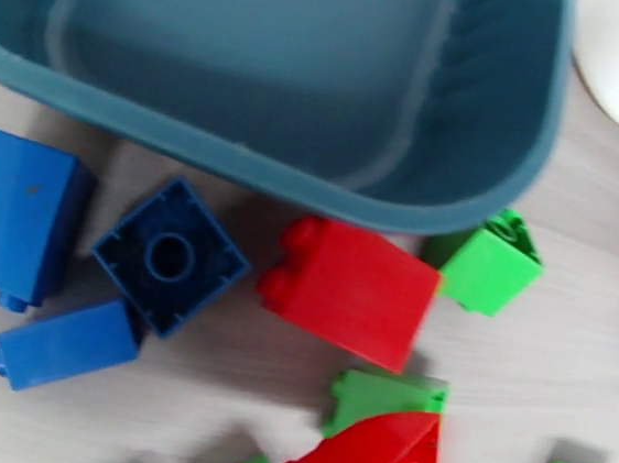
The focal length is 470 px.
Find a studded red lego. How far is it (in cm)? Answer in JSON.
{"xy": [346, 285], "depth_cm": 12.5}
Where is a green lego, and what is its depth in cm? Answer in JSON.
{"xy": [487, 264], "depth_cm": 14.7}
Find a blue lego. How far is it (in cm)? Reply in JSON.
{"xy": [24, 195], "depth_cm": 9.7}
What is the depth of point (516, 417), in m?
0.186
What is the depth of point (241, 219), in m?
0.145
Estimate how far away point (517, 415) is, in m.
0.186
